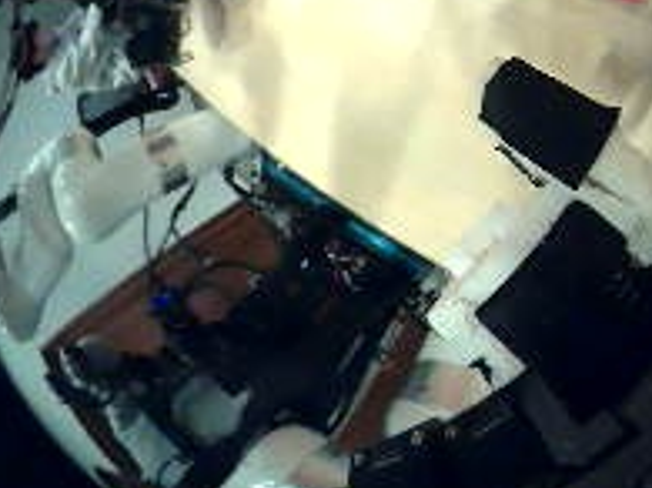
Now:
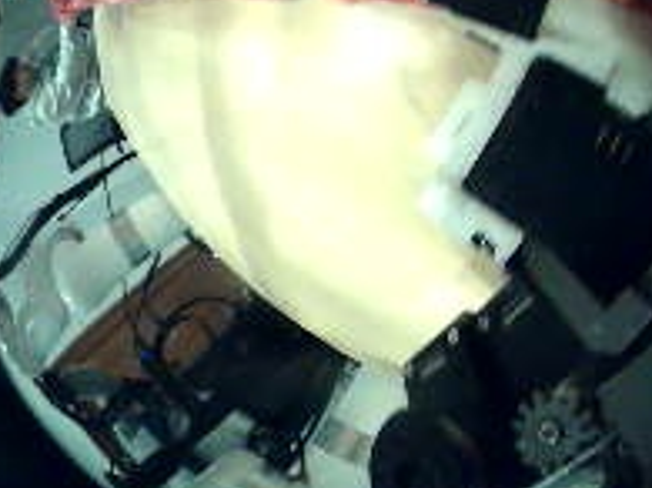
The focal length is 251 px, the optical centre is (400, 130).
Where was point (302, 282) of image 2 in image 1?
[447, 116]
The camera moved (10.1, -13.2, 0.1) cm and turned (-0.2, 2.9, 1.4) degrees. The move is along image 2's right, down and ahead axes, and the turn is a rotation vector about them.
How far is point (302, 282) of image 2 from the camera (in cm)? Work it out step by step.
Same point in image 1: (447, 116)
Lens distortion: too large to triangulate
Depth by eye ≈ 17.4 cm
